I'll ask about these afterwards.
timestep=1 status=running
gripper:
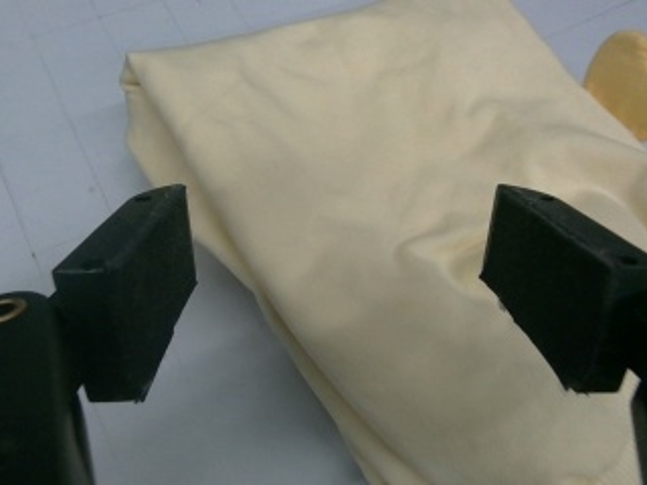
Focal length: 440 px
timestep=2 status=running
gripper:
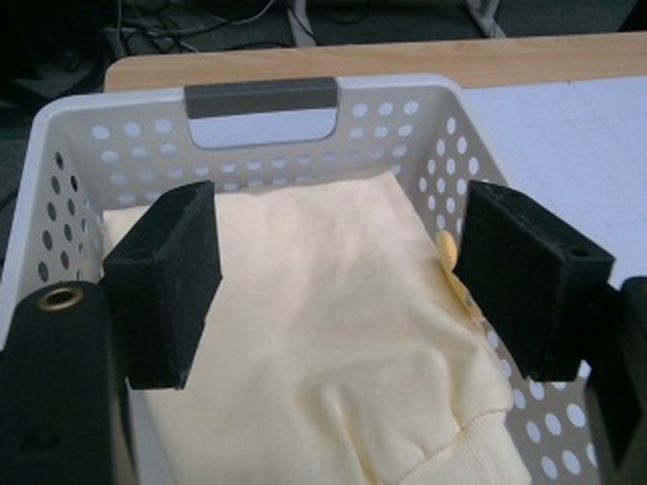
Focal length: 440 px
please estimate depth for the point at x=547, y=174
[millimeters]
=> Roughly 318 mm.
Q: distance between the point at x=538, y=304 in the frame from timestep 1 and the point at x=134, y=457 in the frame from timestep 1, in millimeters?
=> Roughly 121 mm.
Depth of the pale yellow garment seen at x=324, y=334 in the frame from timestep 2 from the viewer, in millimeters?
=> Roughly 201 mm.
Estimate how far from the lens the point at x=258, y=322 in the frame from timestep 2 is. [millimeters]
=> Roughly 202 mm.
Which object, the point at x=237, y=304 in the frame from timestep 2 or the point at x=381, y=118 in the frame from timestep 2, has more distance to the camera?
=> The point at x=381, y=118 in the frame from timestep 2.
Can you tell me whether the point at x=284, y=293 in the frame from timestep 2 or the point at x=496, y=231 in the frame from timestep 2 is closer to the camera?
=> The point at x=496, y=231 in the frame from timestep 2.
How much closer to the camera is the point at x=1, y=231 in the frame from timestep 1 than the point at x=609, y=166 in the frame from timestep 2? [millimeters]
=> 178 mm.
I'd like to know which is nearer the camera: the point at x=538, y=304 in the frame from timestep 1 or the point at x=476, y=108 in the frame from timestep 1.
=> The point at x=538, y=304 in the frame from timestep 1.
